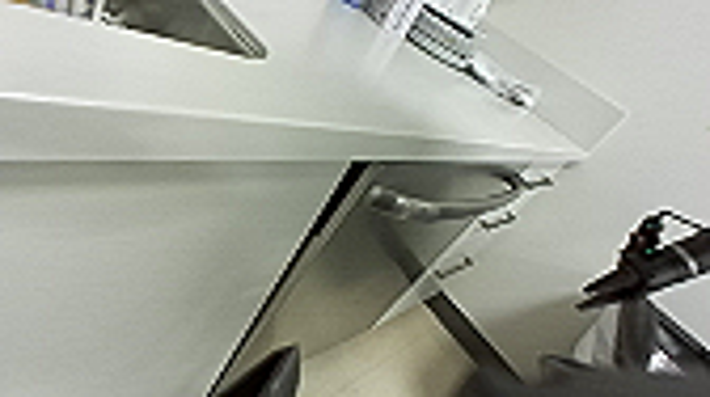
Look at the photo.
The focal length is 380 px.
Operator: Looking at this photo, what's the depth of the surface at (x=564, y=141)?
Robot: 115.1cm
Operator: How much extra depth does the surface at (x=458, y=31) have over the surface at (x=703, y=255)?
Robot: 47.9cm
Operator: depth of the surface at (x=657, y=116)
Robot: 114.8cm
Operator: Estimate the camera's range to the surface at (x=386, y=183).
Robot: 50.5cm
Operator: how far the surface at (x=657, y=116) from the surface at (x=648, y=137)
Robot: 6.4cm
Operator: Which one is more distant from the lens: the surface at (x=251, y=331) or the surface at (x=648, y=137)?
Robot: the surface at (x=648, y=137)
Operator: Between the surface at (x=564, y=141) and the surface at (x=386, y=183), how far is it?
Robot: 88.6cm
